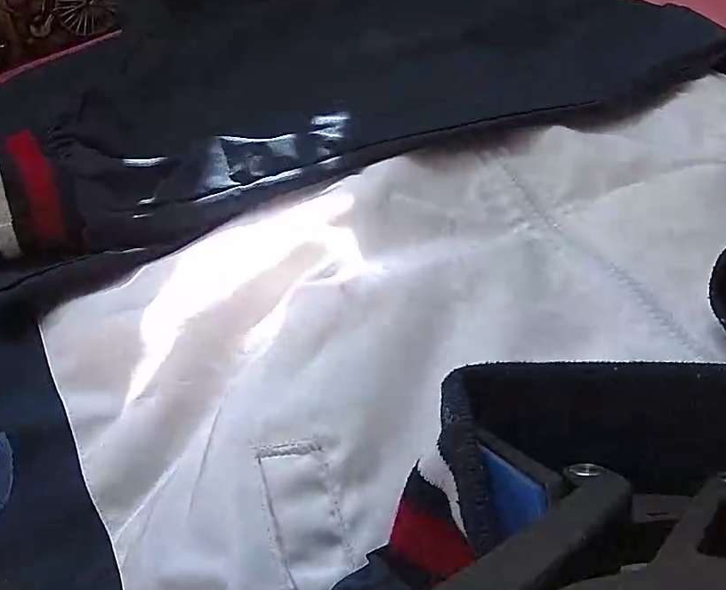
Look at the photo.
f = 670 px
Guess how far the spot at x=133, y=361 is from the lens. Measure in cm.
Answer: around 20.4 centimetres
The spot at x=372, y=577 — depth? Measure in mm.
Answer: around 146 millimetres
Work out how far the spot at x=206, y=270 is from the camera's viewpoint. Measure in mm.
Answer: around 230 millimetres
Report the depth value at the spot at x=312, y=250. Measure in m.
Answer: around 0.231 metres
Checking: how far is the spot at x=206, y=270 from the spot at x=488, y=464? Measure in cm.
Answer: around 13.7 centimetres
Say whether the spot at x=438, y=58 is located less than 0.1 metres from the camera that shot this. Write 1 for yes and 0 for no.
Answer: 0
